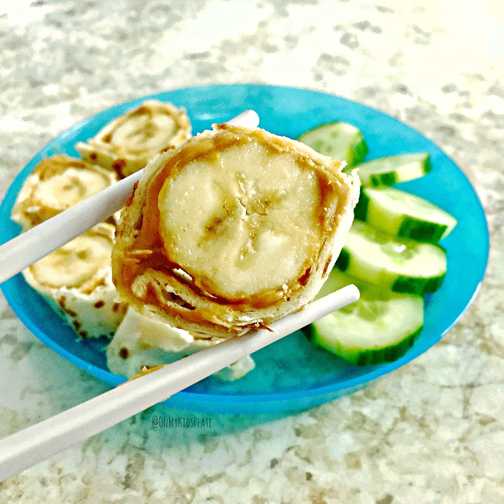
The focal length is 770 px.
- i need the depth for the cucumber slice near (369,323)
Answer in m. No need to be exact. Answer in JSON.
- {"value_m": 0.28}
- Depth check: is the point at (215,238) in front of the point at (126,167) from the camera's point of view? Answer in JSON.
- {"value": true}
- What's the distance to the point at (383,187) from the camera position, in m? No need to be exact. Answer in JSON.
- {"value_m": 0.33}
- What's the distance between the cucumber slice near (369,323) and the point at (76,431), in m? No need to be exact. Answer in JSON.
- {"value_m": 0.12}
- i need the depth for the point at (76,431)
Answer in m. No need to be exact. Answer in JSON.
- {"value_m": 0.21}
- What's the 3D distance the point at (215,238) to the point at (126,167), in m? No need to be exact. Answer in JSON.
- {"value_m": 0.12}
